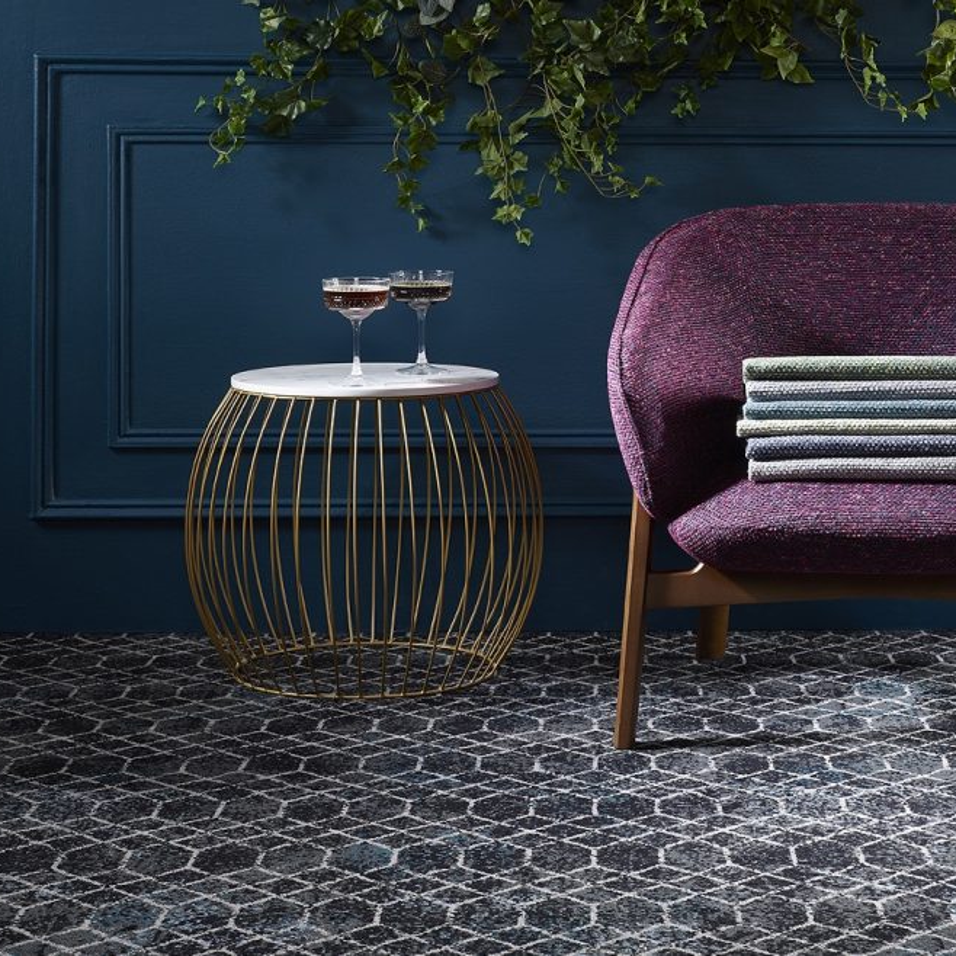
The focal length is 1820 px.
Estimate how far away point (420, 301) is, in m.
3.004
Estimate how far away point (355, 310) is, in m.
2.973
